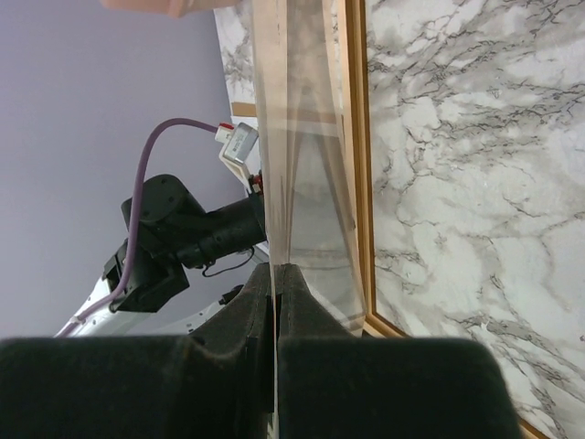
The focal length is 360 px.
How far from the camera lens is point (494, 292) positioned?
0.304 m

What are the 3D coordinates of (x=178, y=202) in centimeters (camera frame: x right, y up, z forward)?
(-11.8, 1.9, 36.4)

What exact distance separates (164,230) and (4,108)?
1.685 feet

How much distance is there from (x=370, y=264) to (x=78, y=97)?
0.634 meters

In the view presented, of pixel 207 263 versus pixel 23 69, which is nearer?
pixel 207 263

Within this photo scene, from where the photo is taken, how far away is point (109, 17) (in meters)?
0.675

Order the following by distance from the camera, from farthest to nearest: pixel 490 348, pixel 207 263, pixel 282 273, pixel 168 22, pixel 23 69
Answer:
pixel 168 22 > pixel 23 69 > pixel 207 263 > pixel 490 348 > pixel 282 273

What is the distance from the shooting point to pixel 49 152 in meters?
0.683

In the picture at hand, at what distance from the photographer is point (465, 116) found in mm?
285

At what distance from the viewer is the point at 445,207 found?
32.8 centimetres

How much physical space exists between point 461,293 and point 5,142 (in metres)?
0.783

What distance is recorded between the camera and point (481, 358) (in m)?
0.032

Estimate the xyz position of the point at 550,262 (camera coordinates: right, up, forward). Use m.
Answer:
(0.184, -0.029, 0.256)

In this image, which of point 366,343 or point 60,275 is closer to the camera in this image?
point 366,343

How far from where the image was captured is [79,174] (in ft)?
2.347

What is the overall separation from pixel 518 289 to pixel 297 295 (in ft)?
0.842

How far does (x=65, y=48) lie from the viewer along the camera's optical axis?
0.656 m
